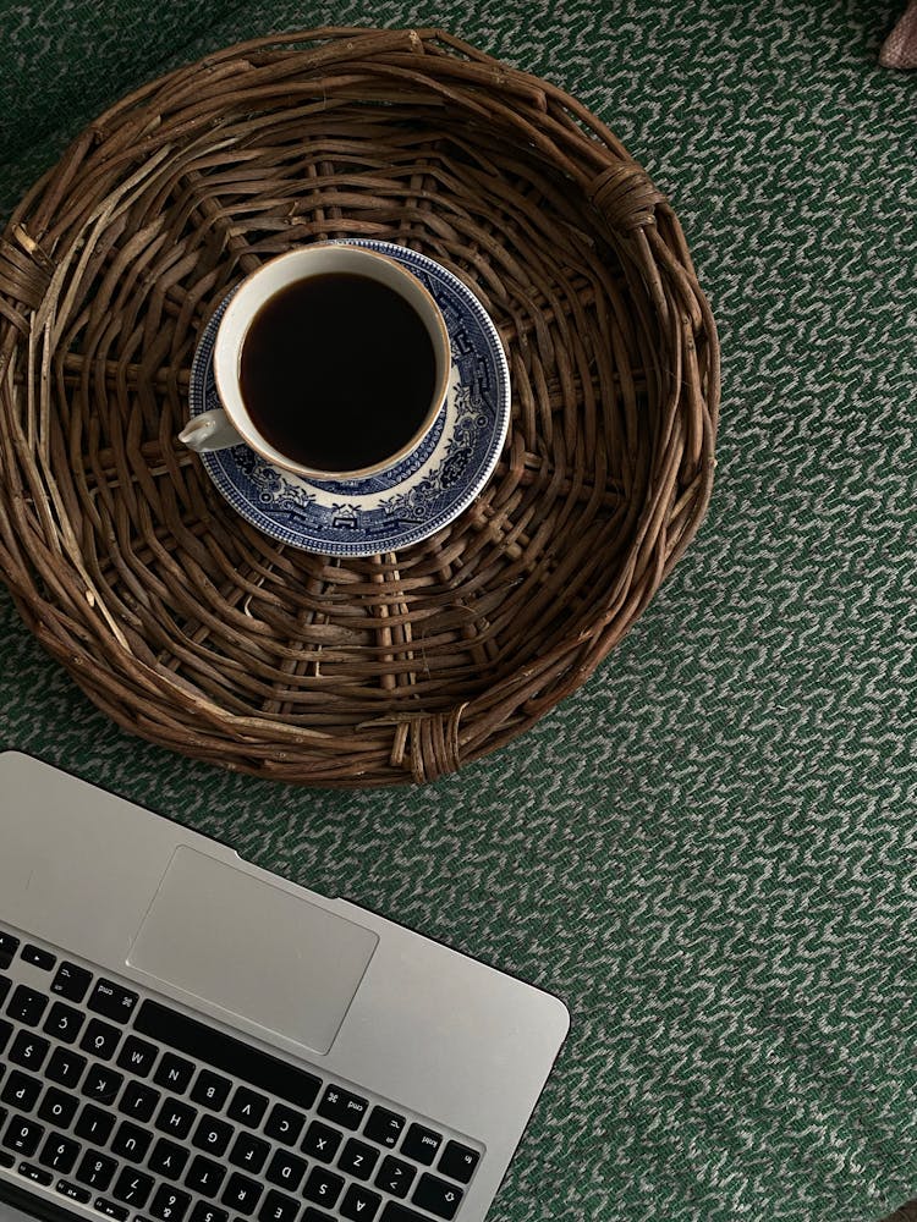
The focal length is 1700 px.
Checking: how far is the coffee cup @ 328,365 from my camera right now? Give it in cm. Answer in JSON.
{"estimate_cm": 74.6}
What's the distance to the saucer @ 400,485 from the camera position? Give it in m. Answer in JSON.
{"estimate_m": 0.765}
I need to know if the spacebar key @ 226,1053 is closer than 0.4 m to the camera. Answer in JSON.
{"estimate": false}
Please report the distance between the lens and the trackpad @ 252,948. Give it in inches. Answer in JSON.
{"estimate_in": 31.1}
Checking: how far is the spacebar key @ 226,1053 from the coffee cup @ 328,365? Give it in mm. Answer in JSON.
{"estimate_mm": 316}
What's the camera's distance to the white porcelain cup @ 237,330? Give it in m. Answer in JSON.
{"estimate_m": 0.740}
